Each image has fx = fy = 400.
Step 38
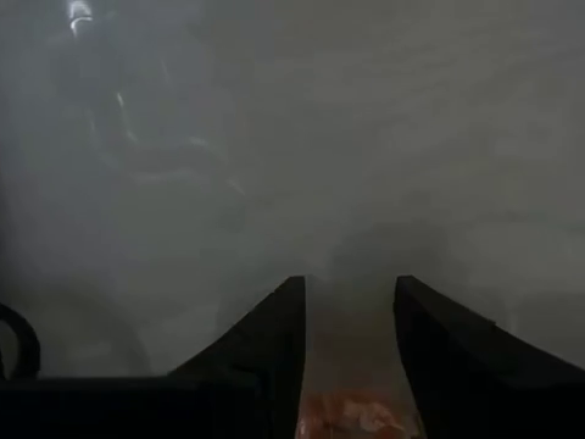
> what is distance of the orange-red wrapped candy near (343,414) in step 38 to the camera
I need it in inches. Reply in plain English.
It's roughly 4 inches from the lens.
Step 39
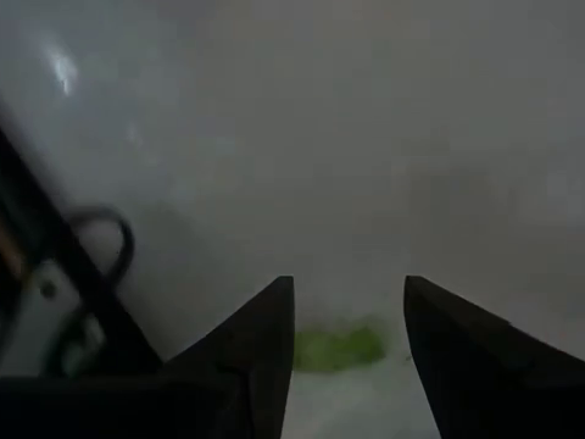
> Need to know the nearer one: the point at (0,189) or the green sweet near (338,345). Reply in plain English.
The green sweet near (338,345), I think.
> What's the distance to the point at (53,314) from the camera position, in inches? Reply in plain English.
I'd say 8 inches.
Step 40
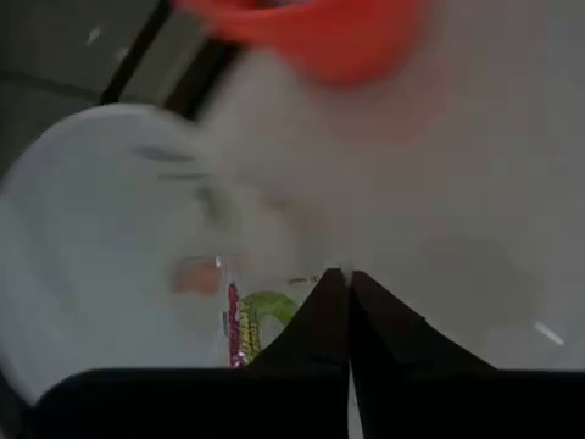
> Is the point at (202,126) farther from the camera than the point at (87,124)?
Yep
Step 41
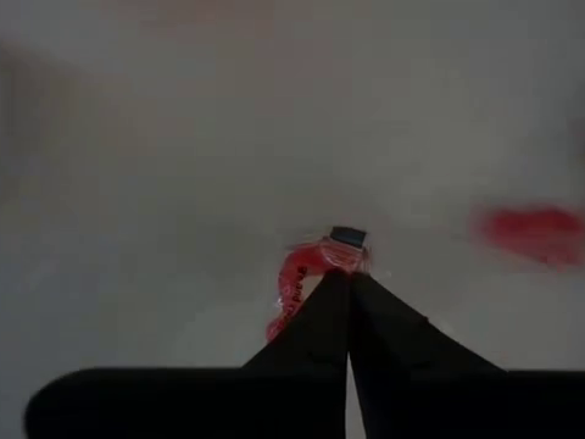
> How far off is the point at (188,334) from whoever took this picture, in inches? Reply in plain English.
It's roughly 7 inches from the lens.
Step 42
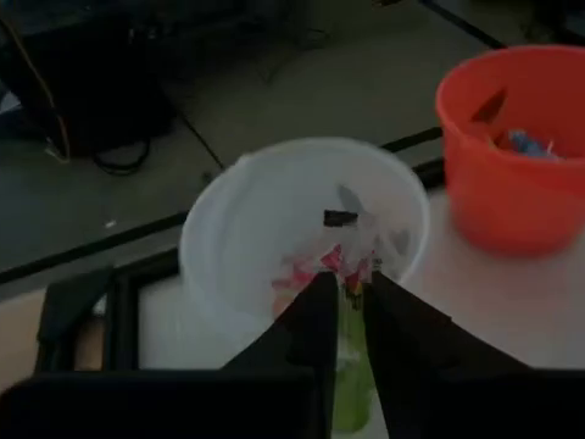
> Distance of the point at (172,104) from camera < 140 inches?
Yep
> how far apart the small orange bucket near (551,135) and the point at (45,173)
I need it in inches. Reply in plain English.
Best guess: 95 inches.
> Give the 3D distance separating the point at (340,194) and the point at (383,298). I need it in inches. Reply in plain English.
Looks like 8 inches.
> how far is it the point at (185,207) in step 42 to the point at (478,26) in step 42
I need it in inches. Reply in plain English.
About 80 inches.
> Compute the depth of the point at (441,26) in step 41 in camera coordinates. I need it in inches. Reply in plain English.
Estimated at 7 inches.
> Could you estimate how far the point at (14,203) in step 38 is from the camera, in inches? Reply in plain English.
It's about 6 inches away.
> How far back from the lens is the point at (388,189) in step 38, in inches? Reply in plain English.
It's roughly 4 inches from the lens.
